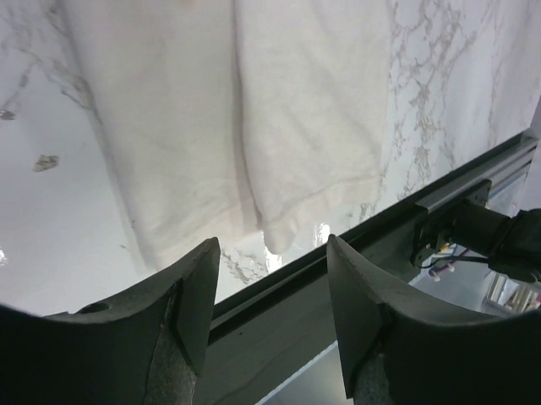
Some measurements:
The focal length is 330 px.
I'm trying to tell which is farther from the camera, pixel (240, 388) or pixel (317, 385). Pixel (317, 385).
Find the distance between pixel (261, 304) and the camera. 11.6 inches.
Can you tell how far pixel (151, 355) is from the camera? 2.6 inches.
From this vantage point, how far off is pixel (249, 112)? 8.3 inches.
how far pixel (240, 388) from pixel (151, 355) 11.1 inches.
